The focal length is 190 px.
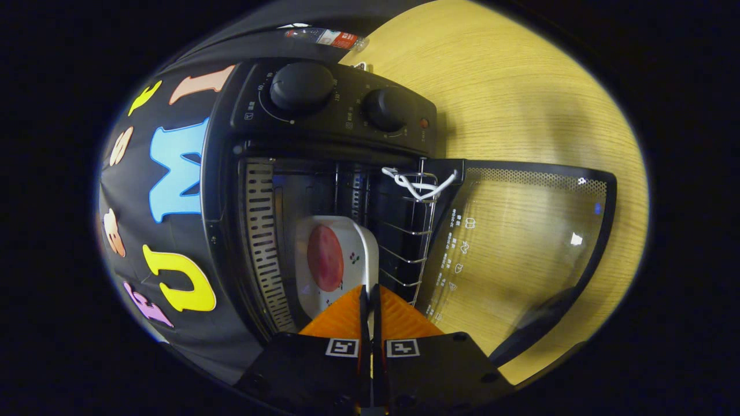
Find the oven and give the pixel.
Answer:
(324, 174)

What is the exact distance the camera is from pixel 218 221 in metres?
0.081

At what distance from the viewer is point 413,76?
0.176 m

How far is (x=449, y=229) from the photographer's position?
162 millimetres

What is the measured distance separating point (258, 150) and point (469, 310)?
21.6cm

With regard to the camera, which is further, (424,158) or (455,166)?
(424,158)

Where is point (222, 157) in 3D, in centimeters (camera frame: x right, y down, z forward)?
(-8.1, -3.5, 7.1)

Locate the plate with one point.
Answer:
(335, 260)

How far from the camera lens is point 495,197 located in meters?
0.126

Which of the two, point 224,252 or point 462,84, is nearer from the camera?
point 224,252

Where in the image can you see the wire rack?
(413,243)

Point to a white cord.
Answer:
(417, 189)

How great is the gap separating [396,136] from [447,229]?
102 mm

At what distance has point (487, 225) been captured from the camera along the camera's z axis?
0.435 ft

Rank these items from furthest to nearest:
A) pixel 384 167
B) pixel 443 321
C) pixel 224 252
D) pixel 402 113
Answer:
pixel 443 321 → pixel 384 167 → pixel 402 113 → pixel 224 252

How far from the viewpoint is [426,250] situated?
5.76 inches

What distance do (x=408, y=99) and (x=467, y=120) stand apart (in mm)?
64

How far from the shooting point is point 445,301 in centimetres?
16.3

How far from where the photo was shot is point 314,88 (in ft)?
0.246

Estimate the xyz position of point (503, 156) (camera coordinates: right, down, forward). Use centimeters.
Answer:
(10.1, -5.3, 11.7)

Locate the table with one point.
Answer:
(520, 99)

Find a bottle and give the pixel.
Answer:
(329, 38)
